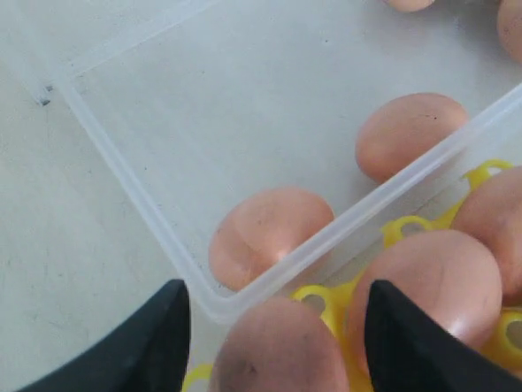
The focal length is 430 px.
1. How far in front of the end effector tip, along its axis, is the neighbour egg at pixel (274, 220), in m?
0.063 m
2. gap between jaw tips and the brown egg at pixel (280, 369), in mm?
16 mm
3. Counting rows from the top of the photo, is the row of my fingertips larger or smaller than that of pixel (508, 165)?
larger
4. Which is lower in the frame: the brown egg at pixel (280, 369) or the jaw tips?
the brown egg at pixel (280, 369)
